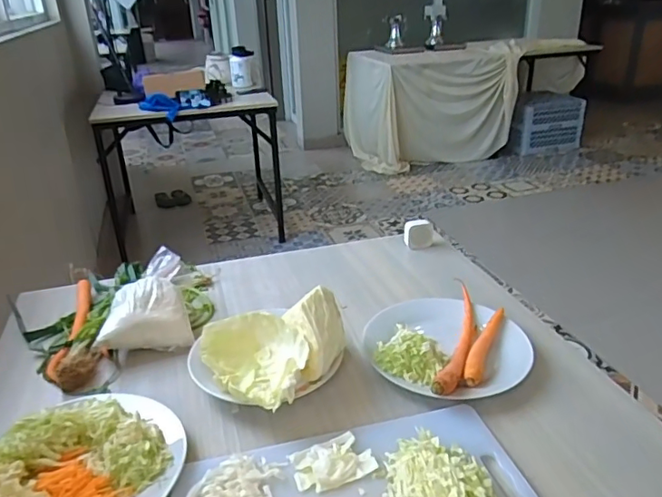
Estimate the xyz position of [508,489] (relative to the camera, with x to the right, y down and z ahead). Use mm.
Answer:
(181, 246, 556)

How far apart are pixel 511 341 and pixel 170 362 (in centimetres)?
47.8

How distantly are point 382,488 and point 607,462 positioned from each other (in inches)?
9.84

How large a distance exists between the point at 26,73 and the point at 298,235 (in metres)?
1.466

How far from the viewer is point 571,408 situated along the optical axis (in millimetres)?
659

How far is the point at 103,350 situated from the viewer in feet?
2.506

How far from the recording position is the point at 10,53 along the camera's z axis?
2.365 m

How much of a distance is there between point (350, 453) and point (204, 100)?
215.0 cm

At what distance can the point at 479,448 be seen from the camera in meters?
0.603

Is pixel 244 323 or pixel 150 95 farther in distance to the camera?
pixel 150 95

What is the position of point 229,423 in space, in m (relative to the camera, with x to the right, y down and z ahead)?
(-0.122, 0.212, 0.657)

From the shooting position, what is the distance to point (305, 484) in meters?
0.558

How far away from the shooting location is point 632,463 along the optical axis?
0.581 m

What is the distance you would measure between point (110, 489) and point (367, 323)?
1.359 feet

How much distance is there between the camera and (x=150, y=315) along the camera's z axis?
2.540 ft

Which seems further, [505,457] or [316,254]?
[316,254]

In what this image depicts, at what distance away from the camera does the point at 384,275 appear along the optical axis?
100.0cm

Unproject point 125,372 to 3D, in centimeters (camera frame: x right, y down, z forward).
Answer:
(-28.5, 17.1, 75.4)

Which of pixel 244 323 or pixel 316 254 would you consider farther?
pixel 316 254

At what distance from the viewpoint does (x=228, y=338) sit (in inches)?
27.69

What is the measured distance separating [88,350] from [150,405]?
0.155 m

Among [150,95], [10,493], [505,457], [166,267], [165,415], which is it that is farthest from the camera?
[150,95]

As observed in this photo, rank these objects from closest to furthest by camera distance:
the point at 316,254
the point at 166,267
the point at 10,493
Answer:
1. the point at 10,493
2. the point at 166,267
3. the point at 316,254
